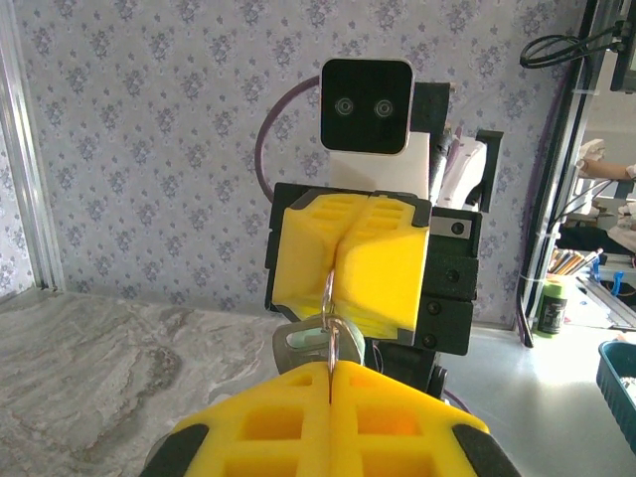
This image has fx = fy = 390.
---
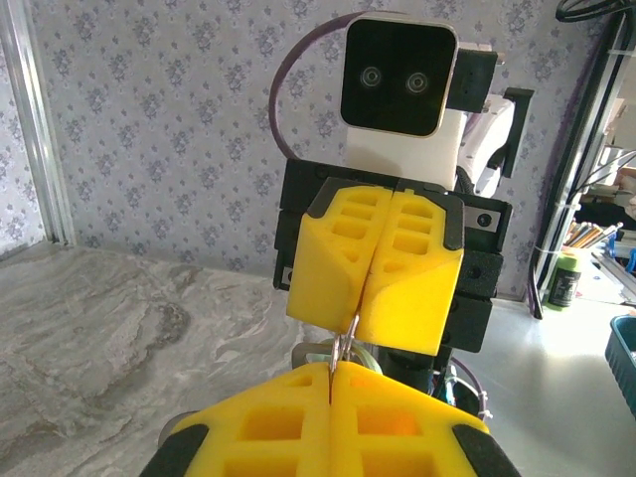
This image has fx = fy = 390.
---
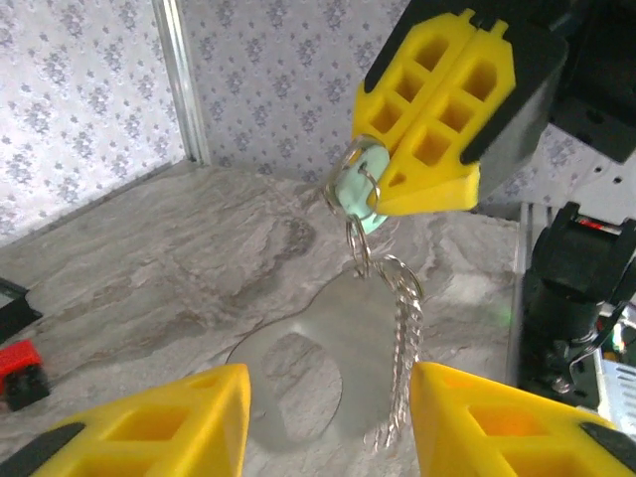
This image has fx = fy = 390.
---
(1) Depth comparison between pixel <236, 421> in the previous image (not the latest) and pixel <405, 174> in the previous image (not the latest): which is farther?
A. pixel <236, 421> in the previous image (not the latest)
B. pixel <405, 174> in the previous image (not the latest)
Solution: B
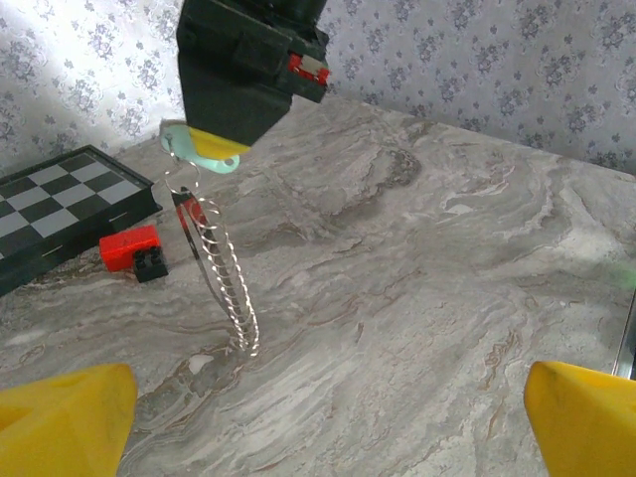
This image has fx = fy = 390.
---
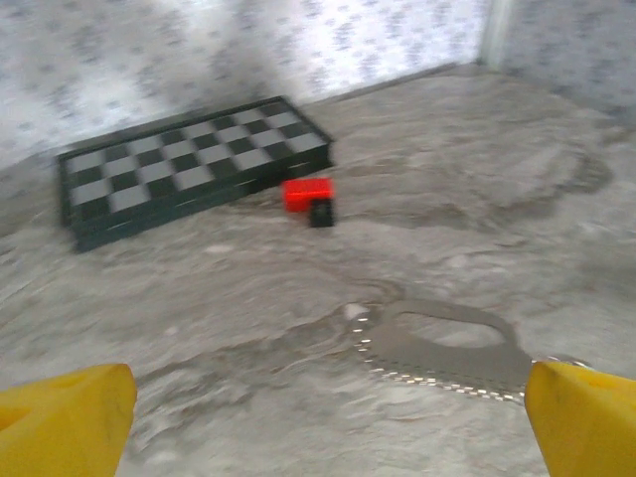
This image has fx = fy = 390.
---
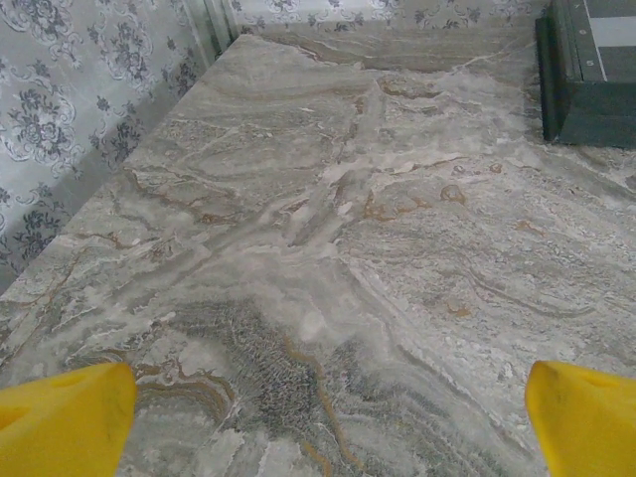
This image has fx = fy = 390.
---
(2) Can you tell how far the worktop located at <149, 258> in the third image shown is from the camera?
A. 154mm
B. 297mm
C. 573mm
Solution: C
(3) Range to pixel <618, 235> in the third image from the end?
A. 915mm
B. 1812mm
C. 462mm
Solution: C
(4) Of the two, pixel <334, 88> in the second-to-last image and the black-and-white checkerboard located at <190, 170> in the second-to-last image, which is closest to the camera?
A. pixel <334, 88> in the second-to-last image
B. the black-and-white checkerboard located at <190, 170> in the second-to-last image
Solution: B
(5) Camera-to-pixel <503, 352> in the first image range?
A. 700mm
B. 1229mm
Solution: A
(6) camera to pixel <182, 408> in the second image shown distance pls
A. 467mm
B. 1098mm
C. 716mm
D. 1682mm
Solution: A
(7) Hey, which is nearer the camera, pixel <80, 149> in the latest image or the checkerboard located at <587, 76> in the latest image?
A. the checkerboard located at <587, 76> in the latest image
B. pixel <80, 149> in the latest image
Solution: A
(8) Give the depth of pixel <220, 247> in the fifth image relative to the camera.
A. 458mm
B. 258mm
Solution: A
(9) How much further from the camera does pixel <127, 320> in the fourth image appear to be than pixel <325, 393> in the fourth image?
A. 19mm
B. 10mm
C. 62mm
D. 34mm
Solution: C
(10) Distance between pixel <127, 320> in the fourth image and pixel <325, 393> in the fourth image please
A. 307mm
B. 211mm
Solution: B
